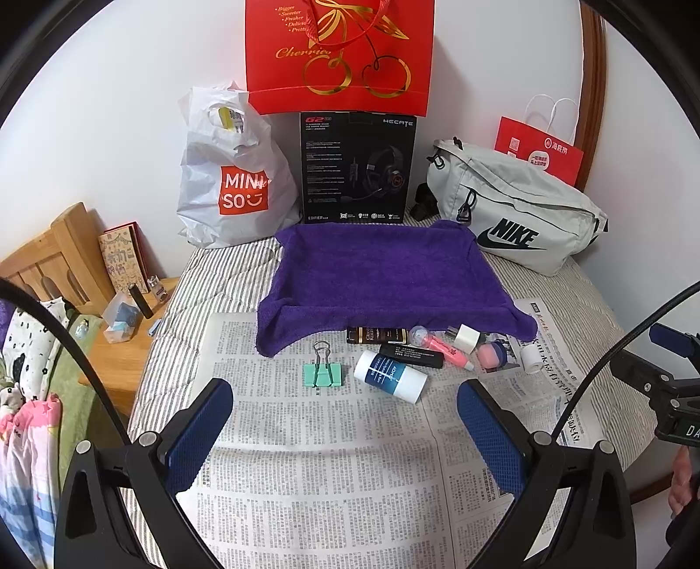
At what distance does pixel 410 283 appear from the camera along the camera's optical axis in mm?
409

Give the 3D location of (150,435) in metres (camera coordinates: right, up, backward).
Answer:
(-0.063, -0.042, -0.062)

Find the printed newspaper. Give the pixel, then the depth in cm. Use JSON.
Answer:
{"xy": [333, 473], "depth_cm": 21.7}

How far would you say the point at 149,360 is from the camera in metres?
0.300

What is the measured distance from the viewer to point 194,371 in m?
0.297

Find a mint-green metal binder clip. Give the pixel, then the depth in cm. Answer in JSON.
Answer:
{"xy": [323, 372], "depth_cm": 29.4}

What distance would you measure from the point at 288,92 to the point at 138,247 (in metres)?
0.586

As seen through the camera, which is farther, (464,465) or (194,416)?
(464,465)

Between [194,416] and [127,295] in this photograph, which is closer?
[194,416]

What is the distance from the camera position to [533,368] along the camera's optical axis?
29.4 centimetres

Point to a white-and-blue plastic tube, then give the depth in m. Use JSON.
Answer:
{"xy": [390, 377], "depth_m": 0.268}

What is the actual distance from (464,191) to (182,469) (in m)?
0.525

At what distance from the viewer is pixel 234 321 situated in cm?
34.9

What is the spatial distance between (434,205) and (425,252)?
0.591ft

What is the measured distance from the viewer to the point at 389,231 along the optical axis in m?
0.468

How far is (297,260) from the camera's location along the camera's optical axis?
415mm

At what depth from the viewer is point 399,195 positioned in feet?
1.652

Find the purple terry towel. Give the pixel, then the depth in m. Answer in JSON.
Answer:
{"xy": [385, 280], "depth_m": 0.412}

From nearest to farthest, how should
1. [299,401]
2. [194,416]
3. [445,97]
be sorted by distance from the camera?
[194,416] → [299,401] → [445,97]

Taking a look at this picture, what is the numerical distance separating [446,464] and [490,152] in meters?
0.518

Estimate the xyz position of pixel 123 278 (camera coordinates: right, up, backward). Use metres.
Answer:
(-0.667, 0.078, -0.600)
